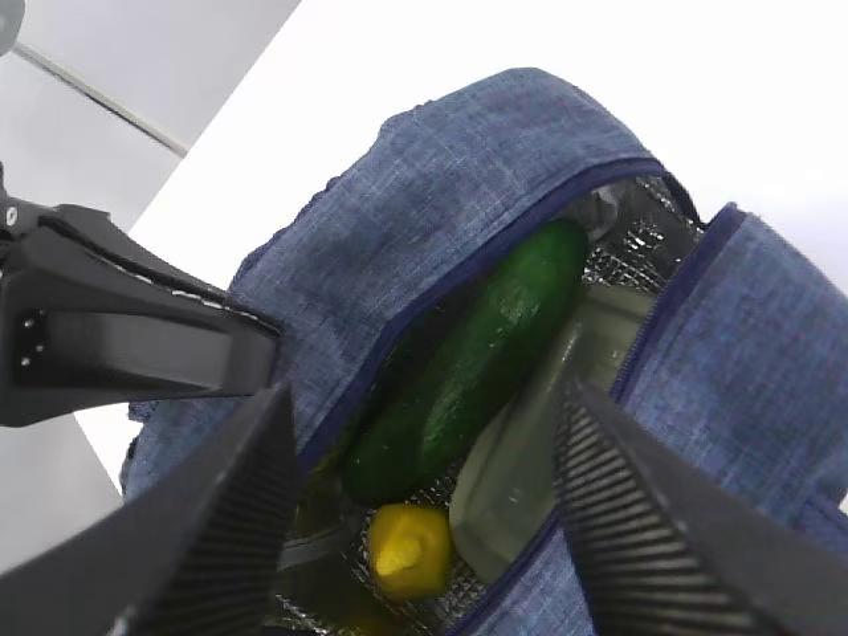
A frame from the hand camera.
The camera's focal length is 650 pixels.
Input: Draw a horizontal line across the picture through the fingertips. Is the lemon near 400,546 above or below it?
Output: Below
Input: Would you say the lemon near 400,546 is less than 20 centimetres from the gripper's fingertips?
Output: Yes
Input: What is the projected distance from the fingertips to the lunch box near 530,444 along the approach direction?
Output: Approximately 8.0 centimetres
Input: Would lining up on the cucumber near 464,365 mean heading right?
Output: Yes
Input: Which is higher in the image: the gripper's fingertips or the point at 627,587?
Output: The gripper's fingertips
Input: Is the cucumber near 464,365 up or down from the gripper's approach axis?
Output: Down
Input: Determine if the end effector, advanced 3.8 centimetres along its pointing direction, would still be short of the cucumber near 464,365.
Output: Yes
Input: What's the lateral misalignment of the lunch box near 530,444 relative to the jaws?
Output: 3.9 centimetres right
